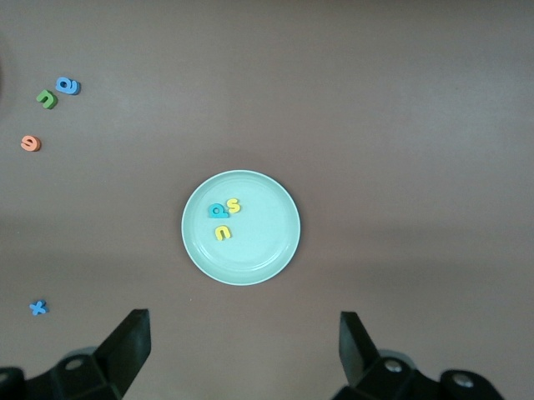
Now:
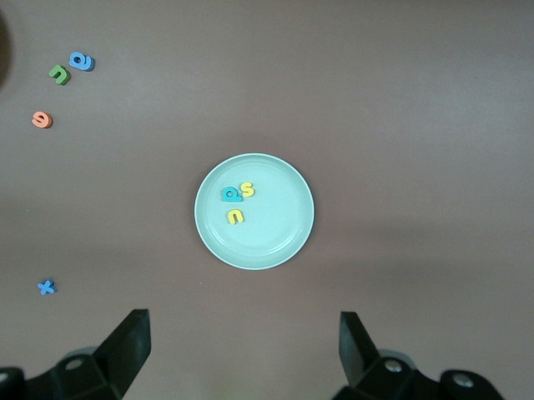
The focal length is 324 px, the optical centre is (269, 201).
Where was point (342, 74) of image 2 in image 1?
[323, 89]
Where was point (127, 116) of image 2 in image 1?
[113, 137]
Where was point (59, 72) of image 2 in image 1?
[46, 96]
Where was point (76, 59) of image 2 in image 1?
[62, 84]
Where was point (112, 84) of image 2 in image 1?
[98, 107]
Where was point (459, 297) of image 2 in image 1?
[451, 307]
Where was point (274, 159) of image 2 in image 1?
[258, 175]
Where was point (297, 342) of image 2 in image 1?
[289, 356]
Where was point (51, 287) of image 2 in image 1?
[43, 307]
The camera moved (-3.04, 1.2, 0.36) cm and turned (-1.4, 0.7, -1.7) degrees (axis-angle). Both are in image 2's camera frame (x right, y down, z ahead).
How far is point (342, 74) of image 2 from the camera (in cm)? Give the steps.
In image 1: (323, 89)
Lens distortion: small
Without the rotation = (323, 89) rotated by (1.4, -0.7, 1.7) degrees = (323, 82)
Disparity in x = 323 − 342 = -19 px
Pixels from centre = 323 − 269 = 54 px
Depth = (focal length × move right − pixels from centre × move ahead) ÷ disparity = (324 × (-3.04) − 54 × 0.36) ÷ (-19) = (-984.96 − 19.44) ÷ (-19) = -1004.4 ÷ (-19) = 52.9 cm
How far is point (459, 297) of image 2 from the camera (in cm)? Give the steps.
In image 1: (451, 307)
Lens distortion: small
Without the rotation = (451, 307) rotated by (1.4, -0.7, 1.7) degrees = (441, 303)
Disparity in x = 441 − 459 = -18 px
Pixels from centre = 441 − 269 = 172 px
Depth = (focal length × move right − pixels from centre × move ahead) ÷ disparity = (324 × (-3.04) − 172 × 0.36) ÷ (-18) = (-984.96 − 61.92) ÷ (-18) = -1046.88 ÷ (-18) = 58.2 cm
